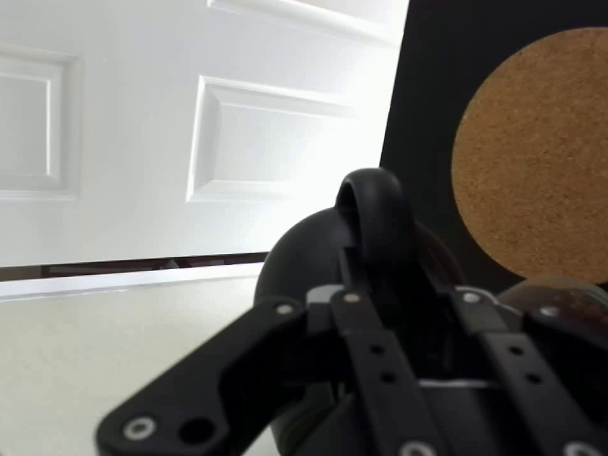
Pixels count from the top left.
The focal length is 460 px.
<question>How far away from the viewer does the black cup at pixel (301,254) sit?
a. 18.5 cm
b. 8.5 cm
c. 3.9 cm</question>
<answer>a</answer>
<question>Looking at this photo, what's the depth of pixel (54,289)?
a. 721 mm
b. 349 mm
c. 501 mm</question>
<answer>a</answer>
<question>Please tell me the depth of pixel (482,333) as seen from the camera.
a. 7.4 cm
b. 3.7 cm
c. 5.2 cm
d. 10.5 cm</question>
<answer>d</answer>
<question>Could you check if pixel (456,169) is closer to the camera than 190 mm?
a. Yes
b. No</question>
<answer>b</answer>
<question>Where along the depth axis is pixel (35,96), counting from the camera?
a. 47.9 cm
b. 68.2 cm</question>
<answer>b</answer>
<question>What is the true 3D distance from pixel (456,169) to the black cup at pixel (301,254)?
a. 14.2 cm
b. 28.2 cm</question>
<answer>b</answer>
